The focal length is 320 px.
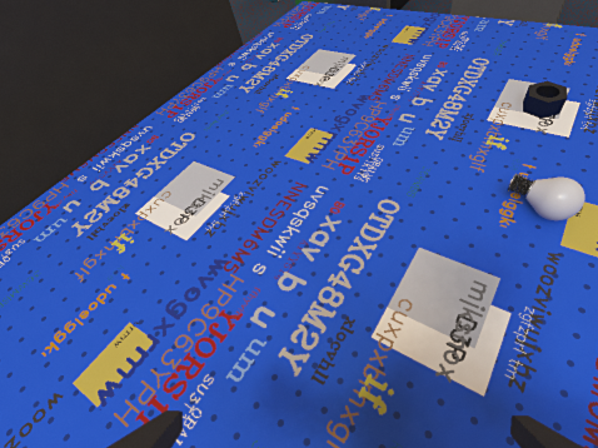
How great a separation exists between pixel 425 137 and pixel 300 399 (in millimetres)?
209

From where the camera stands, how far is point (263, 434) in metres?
0.14

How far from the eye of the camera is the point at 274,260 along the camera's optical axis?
20.6 cm

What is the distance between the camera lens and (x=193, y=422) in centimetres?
15.5

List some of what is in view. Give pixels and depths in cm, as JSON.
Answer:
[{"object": "nut", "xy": [542, 104], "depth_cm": 23.2}, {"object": "bulb", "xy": [551, 195], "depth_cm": 16.9}]

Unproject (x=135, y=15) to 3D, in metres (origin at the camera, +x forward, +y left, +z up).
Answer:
(0.467, 0.208, 0.267)

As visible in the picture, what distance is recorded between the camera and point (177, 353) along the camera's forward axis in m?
0.18

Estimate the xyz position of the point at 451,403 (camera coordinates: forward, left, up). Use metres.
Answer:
(0.135, -0.070, -0.082)

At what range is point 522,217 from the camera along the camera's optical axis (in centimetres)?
18.8

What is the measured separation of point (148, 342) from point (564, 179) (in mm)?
254

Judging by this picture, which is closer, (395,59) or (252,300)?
(252,300)

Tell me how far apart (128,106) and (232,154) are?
295 mm

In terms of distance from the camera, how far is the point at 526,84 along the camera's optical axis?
10.54 inches

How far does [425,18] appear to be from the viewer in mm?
378

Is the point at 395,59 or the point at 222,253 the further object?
the point at 395,59

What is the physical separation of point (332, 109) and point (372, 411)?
247 mm

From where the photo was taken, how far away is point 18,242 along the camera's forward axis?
26.7cm
